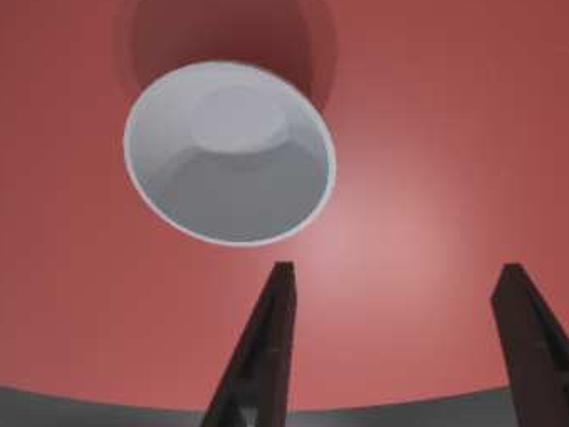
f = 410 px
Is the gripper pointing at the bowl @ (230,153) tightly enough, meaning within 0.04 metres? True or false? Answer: False
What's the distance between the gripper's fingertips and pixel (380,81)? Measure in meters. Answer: Estimated at 0.122 metres.
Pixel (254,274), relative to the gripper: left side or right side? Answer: Left, no doubt.
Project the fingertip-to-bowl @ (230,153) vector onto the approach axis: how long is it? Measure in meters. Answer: Around 0.116 metres forward.
